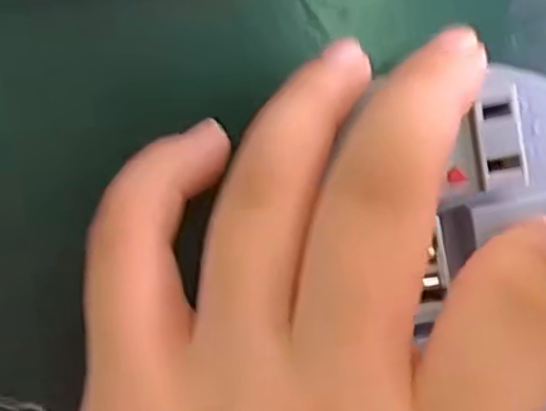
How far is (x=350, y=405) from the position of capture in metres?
0.122

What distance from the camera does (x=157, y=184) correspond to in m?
0.148

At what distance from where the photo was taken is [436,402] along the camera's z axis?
4.66 inches

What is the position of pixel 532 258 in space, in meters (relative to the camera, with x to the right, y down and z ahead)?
(0.040, 0.008, 0.119)

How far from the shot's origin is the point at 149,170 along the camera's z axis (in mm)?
149

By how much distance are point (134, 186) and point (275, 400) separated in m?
0.049

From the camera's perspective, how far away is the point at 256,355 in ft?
0.418

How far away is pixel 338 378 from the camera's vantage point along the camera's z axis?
0.123 metres

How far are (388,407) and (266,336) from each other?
2.3cm

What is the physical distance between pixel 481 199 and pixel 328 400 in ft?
0.198

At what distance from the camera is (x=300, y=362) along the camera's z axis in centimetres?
12.6

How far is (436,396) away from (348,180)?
36 mm

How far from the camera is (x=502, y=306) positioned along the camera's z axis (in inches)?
4.59

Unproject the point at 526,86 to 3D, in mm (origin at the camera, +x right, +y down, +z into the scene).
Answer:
(55, -26, 167)

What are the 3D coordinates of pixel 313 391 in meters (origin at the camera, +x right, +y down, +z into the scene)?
(0.006, 0.030, 0.124)

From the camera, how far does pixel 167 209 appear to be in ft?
0.487
